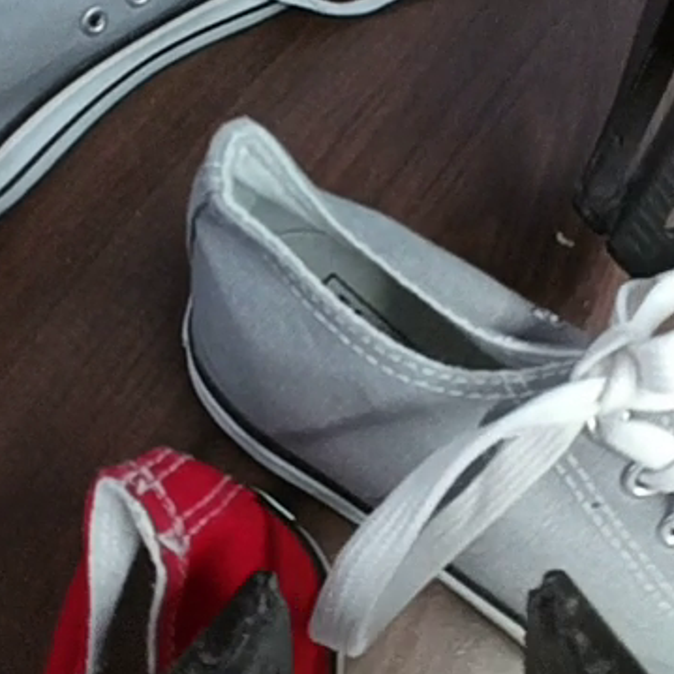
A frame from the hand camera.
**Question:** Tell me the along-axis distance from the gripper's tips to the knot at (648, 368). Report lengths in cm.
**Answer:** That'd be 3.1 cm.

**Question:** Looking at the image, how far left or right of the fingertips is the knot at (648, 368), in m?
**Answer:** That's 0.044 m to the right.

